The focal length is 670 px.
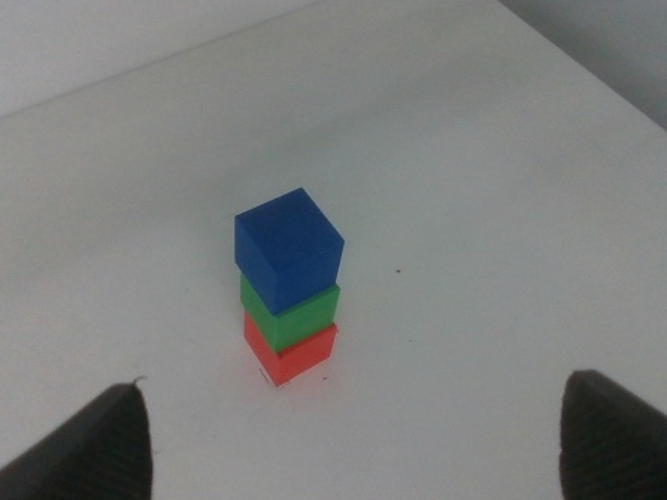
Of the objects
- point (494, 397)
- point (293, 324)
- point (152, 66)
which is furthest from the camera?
point (152, 66)

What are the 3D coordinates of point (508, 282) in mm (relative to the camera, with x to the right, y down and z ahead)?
(151, 29, 584)

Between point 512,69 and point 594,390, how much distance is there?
69.2 cm

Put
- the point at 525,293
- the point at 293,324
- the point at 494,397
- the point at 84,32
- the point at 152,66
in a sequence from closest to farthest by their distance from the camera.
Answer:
the point at 293,324 < the point at 494,397 < the point at 525,293 < the point at 84,32 < the point at 152,66

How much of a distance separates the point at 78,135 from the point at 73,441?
0.606m

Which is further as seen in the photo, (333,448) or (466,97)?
(466,97)

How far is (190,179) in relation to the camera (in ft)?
2.050

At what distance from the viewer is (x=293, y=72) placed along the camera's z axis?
0.718m

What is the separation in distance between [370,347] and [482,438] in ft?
0.358

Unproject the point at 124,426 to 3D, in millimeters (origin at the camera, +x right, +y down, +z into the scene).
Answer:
(-32, 27, 105)

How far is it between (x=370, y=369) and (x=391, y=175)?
0.204m

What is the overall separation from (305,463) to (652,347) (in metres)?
0.304

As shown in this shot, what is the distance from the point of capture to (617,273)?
59.8cm

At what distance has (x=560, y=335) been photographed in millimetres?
558

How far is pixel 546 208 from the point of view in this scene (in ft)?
2.082

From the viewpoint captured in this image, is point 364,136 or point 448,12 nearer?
point 364,136

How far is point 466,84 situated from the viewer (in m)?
0.724

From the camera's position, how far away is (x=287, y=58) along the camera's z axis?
0.728 m

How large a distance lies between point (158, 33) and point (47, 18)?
116 millimetres

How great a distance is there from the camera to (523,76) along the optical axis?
73.7 centimetres

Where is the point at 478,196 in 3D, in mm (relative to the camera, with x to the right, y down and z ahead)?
(137, -51, 637)

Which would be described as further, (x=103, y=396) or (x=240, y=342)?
(x=240, y=342)

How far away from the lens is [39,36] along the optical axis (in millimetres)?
624
